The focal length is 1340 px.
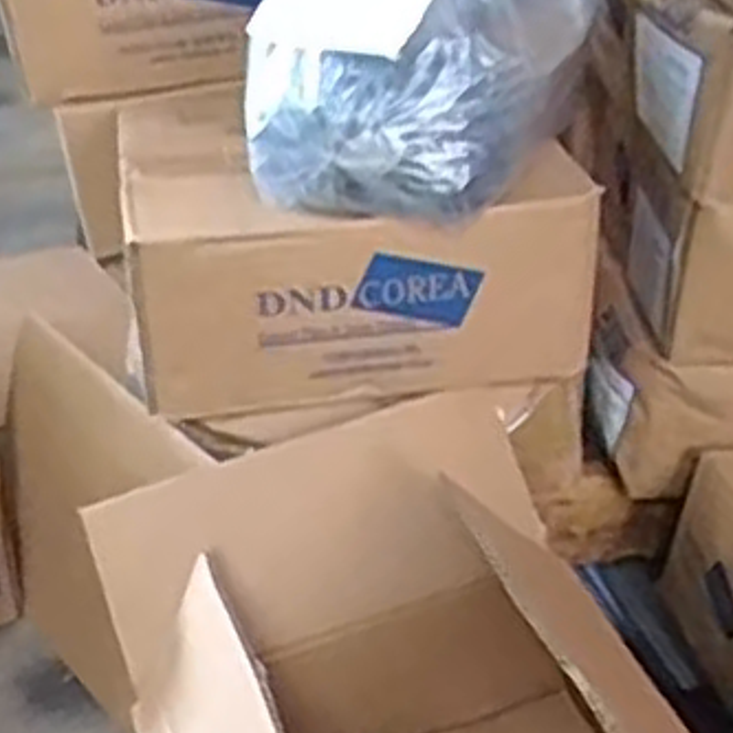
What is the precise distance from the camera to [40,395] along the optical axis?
3.661ft

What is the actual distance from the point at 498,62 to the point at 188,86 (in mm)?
373

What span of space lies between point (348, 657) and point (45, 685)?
0.286 m

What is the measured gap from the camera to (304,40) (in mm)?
890

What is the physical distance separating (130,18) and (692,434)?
0.579m

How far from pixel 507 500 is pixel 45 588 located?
0.439 metres

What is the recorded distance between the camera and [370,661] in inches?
39.01

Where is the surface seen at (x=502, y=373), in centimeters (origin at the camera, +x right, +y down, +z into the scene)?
(10.6, 0.6, 106.1)

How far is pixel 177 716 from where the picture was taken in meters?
0.844

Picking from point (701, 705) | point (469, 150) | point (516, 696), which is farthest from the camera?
point (701, 705)

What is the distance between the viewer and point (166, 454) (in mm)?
1012

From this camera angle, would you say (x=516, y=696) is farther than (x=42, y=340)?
No

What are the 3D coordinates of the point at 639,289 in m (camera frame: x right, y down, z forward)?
(0.218, -0.061, 1.104)

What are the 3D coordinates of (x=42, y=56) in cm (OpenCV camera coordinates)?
(-28.2, -27.0, 116.9)

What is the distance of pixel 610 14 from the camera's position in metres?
1.104

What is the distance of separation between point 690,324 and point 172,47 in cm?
49.0

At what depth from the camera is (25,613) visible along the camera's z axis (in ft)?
3.812

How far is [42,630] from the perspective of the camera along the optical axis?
115.1 cm

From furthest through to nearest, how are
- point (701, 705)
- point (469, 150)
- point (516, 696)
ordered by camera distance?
point (701, 705)
point (516, 696)
point (469, 150)

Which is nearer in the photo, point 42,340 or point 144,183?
point 144,183

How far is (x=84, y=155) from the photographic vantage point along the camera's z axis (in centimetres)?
116.2

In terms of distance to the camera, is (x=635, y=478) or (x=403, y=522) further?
(x=635, y=478)

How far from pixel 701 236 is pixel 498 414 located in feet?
0.630
